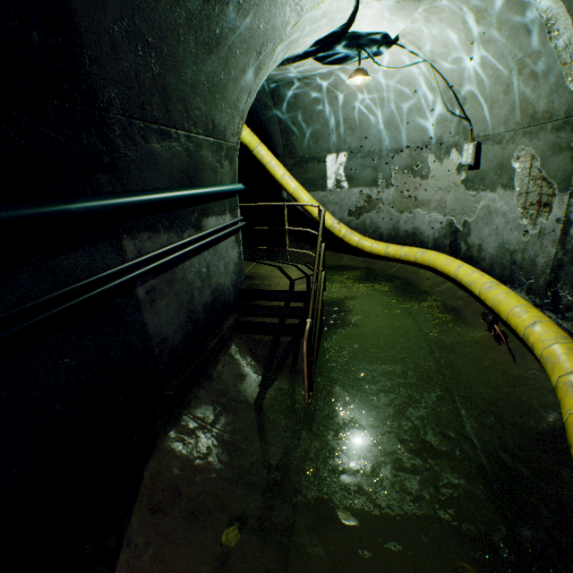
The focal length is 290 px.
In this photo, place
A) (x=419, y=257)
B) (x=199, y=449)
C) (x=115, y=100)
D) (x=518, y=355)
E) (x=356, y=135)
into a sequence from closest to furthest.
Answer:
(x=115, y=100)
(x=199, y=449)
(x=518, y=355)
(x=419, y=257)
(x=356, y=135)

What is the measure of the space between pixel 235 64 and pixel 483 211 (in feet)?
16.7

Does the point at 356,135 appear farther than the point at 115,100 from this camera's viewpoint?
Yes

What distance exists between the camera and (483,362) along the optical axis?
3.99 m

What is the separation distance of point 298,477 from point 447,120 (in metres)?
6.85

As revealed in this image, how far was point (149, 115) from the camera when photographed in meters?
2.45

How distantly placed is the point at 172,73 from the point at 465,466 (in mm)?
4568

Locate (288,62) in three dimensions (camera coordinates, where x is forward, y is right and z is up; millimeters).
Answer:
(5492, 43, 4299)

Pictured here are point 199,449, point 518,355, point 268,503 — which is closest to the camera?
point 268,503

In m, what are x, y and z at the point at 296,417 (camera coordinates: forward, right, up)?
(3.31, 0.12, -1.51)

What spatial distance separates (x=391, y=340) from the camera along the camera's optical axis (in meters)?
4.95

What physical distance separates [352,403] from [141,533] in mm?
2475

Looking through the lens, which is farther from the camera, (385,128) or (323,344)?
(385,128)

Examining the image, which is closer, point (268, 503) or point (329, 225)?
point (268, 503)

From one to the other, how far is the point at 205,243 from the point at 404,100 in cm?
573

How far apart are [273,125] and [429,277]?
5786 mm

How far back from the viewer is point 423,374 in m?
4.08

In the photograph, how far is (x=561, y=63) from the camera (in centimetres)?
336

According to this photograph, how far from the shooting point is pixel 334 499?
258 cm

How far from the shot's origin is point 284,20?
3.43 m

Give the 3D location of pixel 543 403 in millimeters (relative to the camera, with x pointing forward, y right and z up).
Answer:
(3152, 2822, -1286)

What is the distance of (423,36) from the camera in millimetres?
4594

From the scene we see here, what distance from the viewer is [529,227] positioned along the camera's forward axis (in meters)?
4.45
